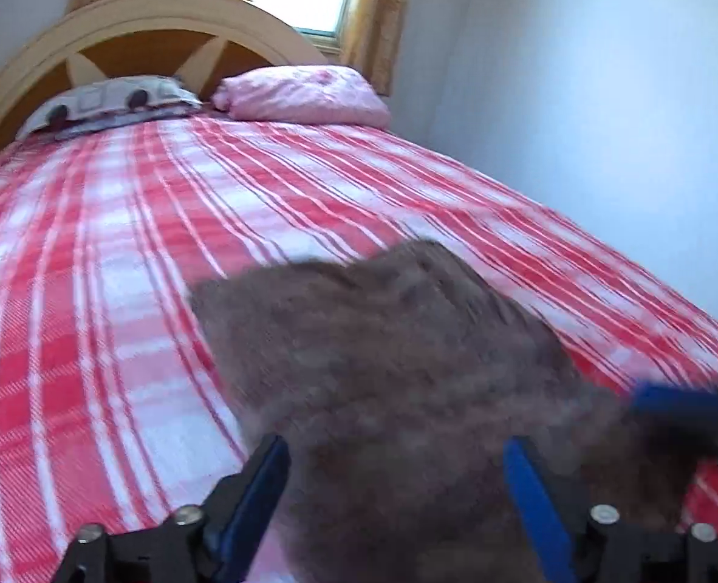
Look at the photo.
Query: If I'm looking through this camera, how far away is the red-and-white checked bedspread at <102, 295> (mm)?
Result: 238 mm.
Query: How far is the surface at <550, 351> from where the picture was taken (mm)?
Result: 213 mm.
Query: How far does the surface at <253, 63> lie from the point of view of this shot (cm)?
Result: 120.1 cm.
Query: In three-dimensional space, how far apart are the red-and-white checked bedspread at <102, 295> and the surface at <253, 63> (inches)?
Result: 52.2 in.
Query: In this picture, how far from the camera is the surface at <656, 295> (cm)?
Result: 45.5 cm.
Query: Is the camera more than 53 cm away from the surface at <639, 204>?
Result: Yep.
